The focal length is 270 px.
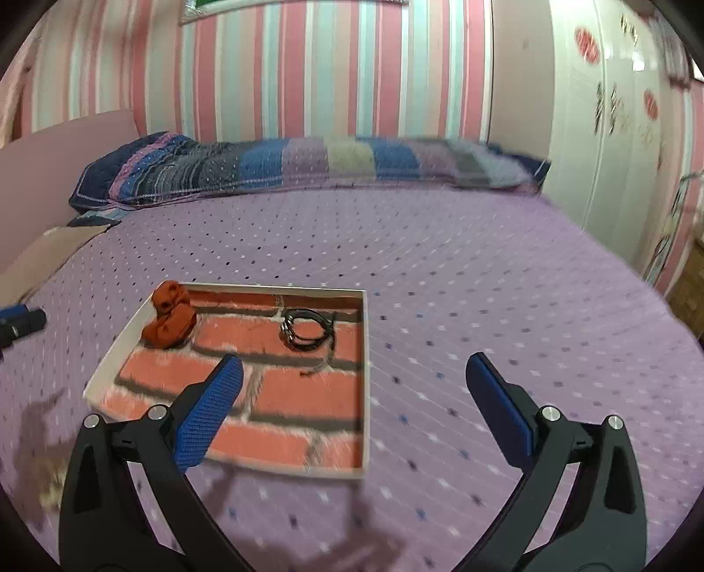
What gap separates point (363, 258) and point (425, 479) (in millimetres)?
376

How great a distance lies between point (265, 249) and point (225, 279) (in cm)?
11.4

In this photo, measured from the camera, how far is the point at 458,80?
1174mm

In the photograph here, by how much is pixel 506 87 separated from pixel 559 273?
1.273 m

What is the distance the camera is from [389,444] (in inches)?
8.61

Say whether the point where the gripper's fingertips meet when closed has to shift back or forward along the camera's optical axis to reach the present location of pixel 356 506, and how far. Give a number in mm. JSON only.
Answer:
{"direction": "forward", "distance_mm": 37}

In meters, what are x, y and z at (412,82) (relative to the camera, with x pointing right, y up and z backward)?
(0.337, 1.103, -1.195)

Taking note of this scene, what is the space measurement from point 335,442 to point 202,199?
36.00 inches

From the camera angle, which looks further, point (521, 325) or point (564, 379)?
point (521, 325)

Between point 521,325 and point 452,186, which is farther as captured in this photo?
point 452,186

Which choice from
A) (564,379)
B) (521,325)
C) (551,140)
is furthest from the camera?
(551,140)

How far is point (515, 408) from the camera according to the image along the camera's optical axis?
0.067 metres

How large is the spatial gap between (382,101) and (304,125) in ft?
1.483

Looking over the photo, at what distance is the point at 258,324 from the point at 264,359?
0.062 metres

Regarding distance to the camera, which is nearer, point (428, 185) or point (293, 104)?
point (428, 185)

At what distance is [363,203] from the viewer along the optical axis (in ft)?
2.487

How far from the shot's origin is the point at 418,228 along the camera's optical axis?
624 millimetres

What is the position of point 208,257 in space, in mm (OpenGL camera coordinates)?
(-288, 45, -493)

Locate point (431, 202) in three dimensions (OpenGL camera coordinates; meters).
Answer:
(0.249, 0.242, -0.796)

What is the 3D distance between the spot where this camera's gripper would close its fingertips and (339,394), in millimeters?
159

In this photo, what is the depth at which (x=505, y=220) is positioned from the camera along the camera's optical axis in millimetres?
701

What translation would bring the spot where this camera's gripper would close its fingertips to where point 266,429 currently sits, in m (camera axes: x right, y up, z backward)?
(-0.083, -0.108, -0.096)

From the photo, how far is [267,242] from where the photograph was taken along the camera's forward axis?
1.777ft

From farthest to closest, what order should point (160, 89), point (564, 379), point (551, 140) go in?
point (160, 89), point (551, 140), point (564, 379)

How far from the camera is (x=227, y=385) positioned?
0.308 feet

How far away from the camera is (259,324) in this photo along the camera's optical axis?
1.133ft

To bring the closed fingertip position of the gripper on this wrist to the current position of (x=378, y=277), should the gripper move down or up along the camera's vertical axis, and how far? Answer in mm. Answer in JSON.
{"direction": "up", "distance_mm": 41}
